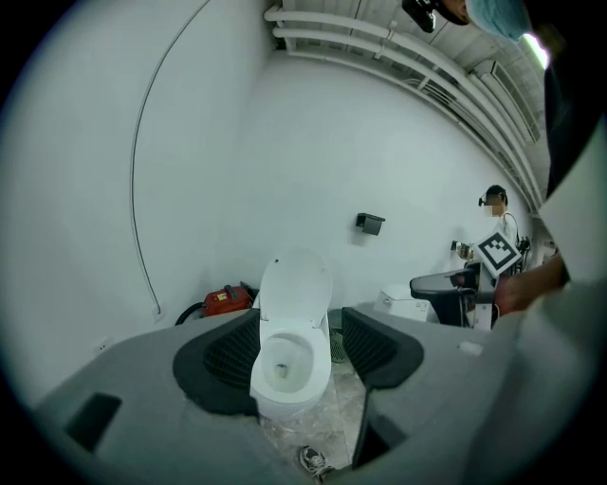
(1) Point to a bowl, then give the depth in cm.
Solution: x=285, y=365, 66.0 cm
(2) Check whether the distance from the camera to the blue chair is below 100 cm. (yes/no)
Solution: I can't tell, because I don't see any blue chair.
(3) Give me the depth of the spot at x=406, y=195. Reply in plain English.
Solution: From the look of it, the spot at x=406, y=195 is 101.9 cm from the camera.
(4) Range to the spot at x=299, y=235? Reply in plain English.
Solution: The spot at x=299, y=235 has a depth from the camera of 105.6 cm.
